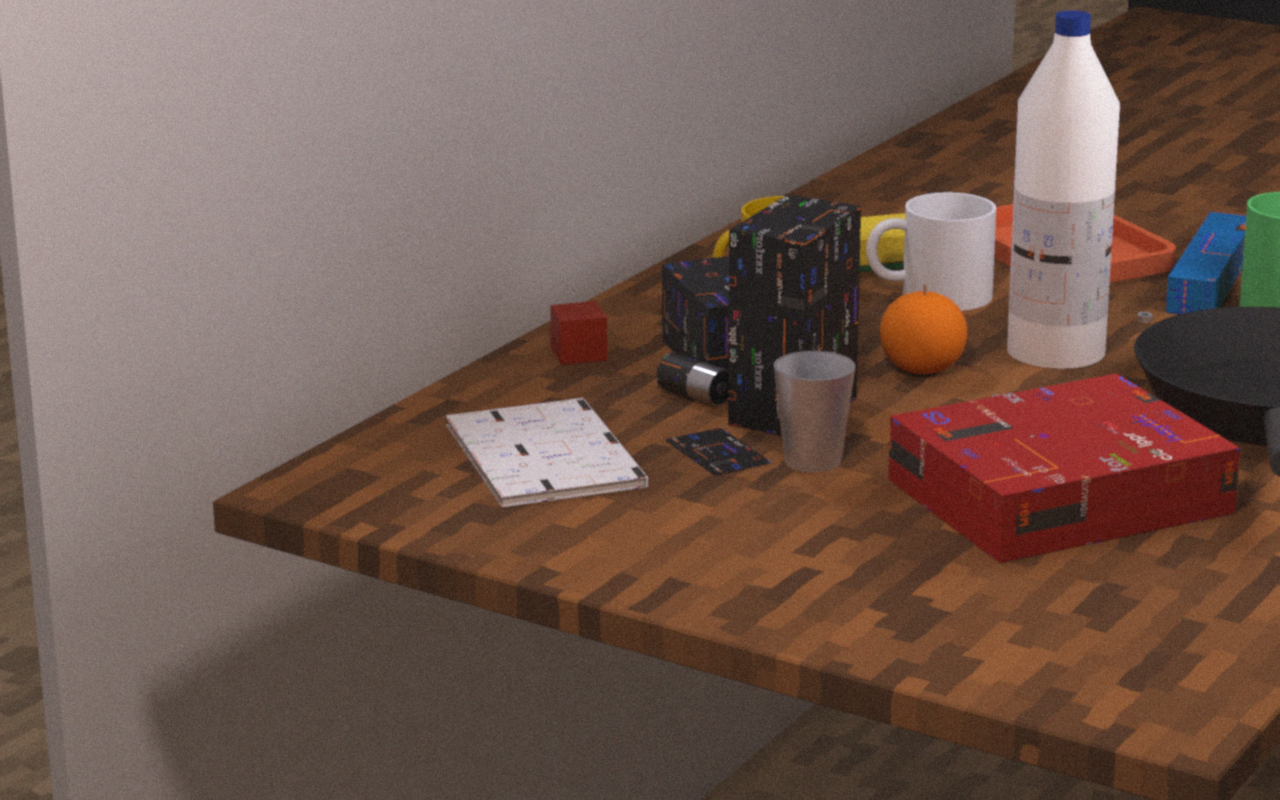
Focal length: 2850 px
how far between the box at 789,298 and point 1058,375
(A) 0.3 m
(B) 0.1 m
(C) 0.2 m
A

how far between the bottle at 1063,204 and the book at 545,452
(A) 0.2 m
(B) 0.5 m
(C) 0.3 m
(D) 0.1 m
B

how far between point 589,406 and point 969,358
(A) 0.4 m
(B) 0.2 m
A

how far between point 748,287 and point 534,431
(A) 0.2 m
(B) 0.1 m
A

